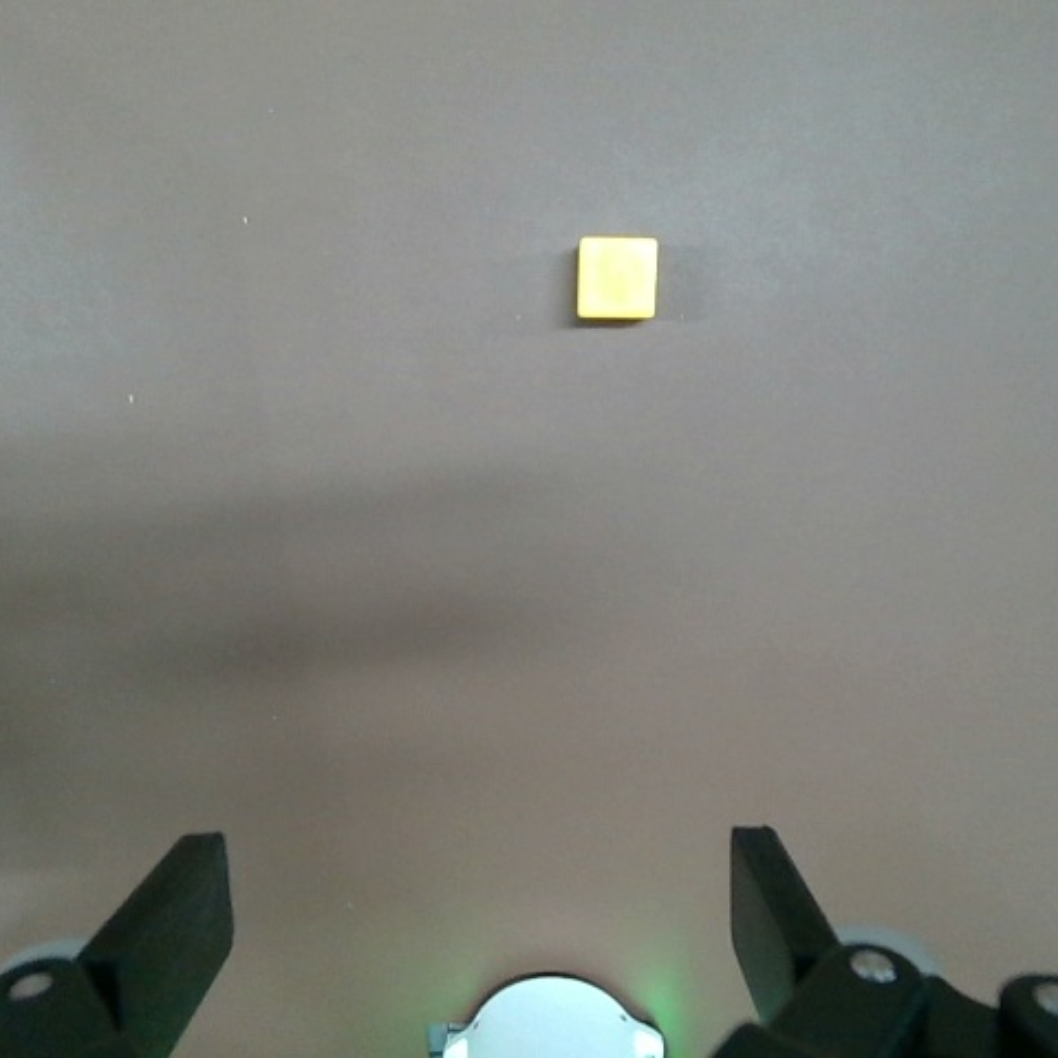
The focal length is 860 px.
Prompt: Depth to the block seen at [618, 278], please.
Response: 54.7 centimetres.

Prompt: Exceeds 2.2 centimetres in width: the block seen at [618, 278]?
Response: Yep.

